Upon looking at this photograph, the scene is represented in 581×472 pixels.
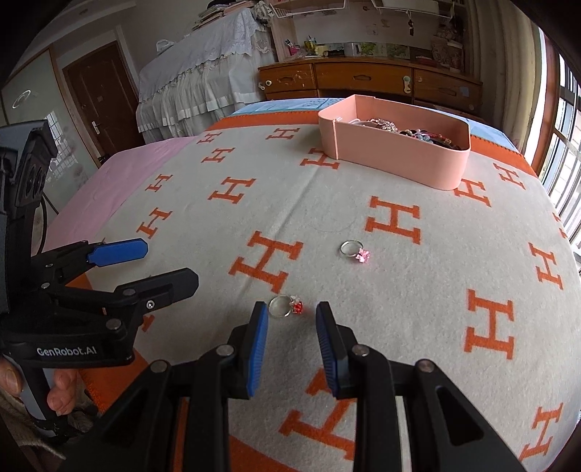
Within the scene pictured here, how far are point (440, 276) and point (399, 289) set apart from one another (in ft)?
0.11

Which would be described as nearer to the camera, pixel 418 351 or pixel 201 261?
pixel 418 351

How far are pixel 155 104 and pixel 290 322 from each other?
2173 mm

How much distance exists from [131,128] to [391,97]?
3.23 metres

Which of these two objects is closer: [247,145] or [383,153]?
[383,153]

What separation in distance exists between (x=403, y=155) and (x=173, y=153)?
869 mm

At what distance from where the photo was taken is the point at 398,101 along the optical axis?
80.5 cm

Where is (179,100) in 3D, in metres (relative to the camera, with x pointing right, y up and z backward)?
(-0.833, 1.113, -1.222)

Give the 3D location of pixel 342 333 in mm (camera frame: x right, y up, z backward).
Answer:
(23, -38, -94)

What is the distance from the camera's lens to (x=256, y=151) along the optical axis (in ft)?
0.94

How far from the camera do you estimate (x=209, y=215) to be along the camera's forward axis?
0.705 ft

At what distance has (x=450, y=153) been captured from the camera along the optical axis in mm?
145

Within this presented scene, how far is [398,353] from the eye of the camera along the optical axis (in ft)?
0.35

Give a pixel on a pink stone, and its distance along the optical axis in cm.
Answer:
[356, 251], 15.4 cm

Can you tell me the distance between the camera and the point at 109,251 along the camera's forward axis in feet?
0.47

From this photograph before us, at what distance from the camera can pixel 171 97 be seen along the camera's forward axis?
1.24 metres

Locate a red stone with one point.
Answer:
(286, 306)

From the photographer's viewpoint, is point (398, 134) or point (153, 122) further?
point (153, 122)

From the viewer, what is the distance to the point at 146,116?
1.51m

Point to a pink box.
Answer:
(395, 155)
